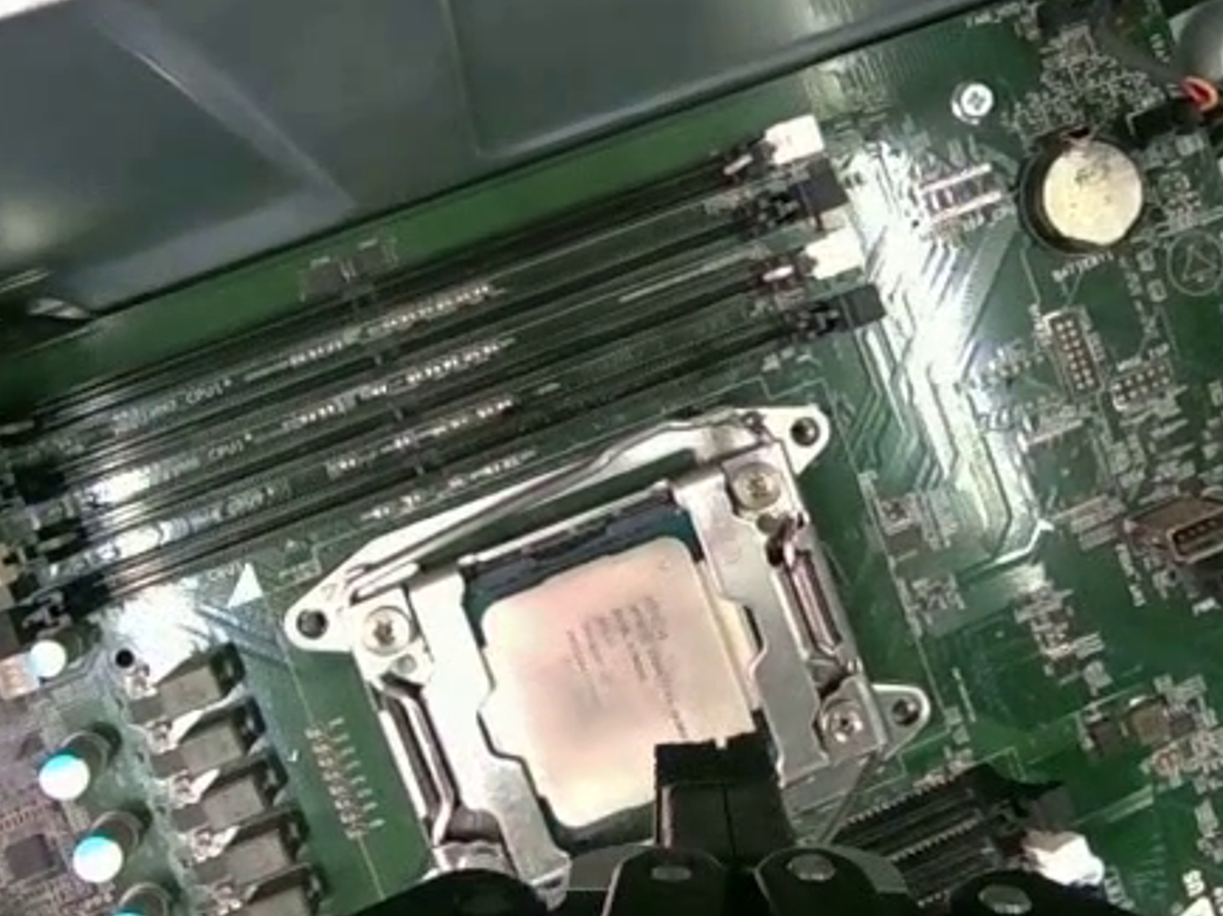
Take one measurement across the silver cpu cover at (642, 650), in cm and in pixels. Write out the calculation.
True size ≈ 8.2 cm
Endpoints: (390, 739), (831, 584)
Size in the image = √((831 - 390)² + (739 - 584)²) = 467 px
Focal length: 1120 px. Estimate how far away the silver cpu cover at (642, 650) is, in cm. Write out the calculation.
Distance = focal length · true size / size in the image = 1120 · 8.2 / 467 = 19.7 cm
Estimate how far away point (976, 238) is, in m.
0.212
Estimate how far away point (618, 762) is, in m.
0.195
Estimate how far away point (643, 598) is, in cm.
19.5
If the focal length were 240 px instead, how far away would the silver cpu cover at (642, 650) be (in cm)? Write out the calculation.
Distance = focal length · true size / size in the image = 240 · 8.2 / 467 = 4.2 cm
